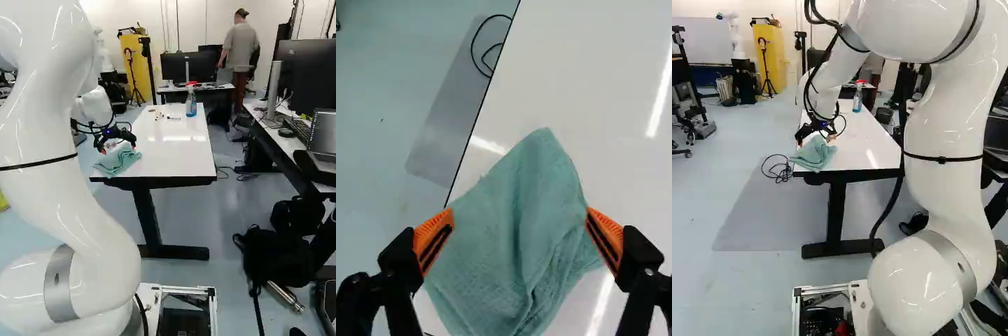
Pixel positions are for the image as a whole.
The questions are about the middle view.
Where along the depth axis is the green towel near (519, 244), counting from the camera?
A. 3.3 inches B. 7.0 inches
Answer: B. 7.0 inches
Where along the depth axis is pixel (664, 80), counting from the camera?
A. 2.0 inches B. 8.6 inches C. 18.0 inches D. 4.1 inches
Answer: B. 8.6 inches
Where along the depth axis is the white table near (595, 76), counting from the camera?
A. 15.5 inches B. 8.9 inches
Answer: B. 8.9 inches
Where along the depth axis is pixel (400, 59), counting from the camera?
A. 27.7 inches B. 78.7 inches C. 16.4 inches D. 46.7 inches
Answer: D. 46.7 inches
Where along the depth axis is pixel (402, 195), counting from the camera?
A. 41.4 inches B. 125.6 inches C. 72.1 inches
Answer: A. 41.4 inches
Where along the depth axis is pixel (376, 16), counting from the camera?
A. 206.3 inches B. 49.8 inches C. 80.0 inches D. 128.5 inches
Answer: B. 49.8 inches
